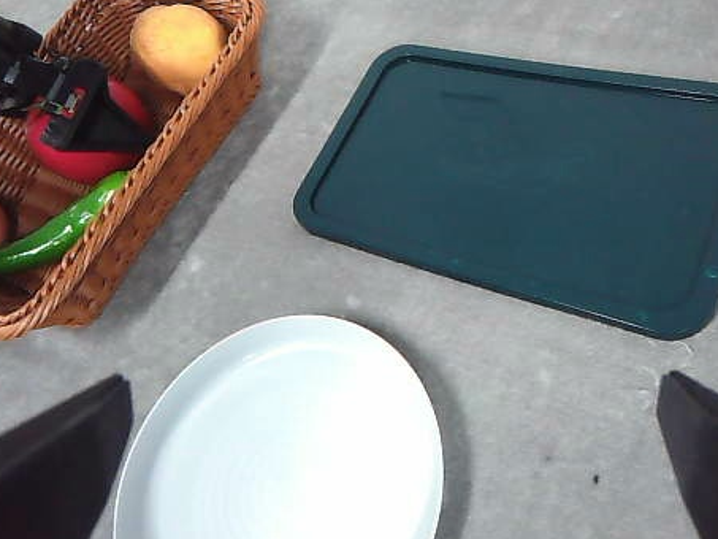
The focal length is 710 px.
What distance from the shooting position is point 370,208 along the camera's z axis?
46.1cm

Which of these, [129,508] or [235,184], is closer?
[129,508]

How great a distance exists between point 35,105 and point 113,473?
0.42 metres

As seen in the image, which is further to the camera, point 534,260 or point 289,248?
point 289,248

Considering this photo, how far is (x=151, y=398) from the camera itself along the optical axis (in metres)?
0.46

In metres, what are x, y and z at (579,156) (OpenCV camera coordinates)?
(0.133, -0.068, 0.422)

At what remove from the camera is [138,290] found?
19.82 inches

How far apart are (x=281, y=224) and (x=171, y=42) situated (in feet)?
0.51

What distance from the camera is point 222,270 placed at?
19.13 inches

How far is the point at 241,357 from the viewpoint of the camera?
1.428ft

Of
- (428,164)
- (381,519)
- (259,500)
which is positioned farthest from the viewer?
(428,164)

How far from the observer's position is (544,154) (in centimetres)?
43.2

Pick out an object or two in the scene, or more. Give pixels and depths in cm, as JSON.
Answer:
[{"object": "tomato", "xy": [67, 159], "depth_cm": 50.3}, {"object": "green pepper", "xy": [24, 243], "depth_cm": 50.4}]

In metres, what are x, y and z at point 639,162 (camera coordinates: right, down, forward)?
(0.163, -0.062, 0.405)

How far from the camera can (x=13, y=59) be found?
0.45m

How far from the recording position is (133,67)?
61.3cm

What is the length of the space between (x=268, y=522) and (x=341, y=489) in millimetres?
43

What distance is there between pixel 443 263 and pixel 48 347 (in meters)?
0.28
